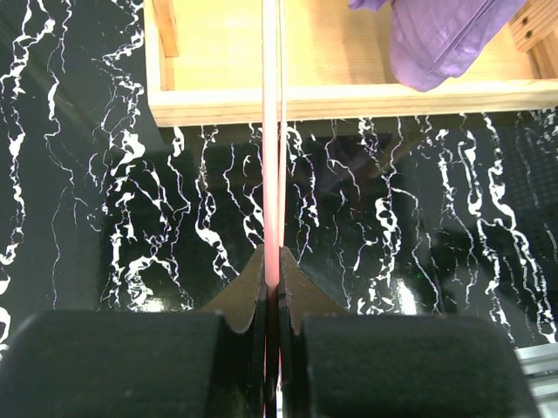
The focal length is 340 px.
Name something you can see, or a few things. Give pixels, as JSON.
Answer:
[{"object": "bare pink hanger", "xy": [272, 157]}]

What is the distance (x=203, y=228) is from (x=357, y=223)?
183 millimetres

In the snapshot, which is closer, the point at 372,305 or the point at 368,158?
the point at 372,305

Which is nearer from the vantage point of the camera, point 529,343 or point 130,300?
point 130,300

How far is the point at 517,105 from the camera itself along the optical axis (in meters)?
0.479

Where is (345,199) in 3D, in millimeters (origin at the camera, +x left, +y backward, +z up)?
(-81, -421, 15)

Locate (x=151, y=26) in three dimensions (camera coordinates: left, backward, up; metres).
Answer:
(0.145, -0.378, 0.209)

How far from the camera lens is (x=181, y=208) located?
15.33 inches

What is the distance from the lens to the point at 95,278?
359 mm

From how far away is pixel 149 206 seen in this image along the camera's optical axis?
38.5 cm

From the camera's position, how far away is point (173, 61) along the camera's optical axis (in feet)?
1.393

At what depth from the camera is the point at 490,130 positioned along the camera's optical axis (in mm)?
478

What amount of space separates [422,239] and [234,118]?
277 mm

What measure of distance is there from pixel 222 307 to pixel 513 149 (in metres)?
0.536

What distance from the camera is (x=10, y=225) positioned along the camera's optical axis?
35.8 centimetres

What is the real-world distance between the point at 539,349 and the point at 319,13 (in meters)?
0.524

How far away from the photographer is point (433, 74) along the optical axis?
1.206 feet

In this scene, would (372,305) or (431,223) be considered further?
(431,223)
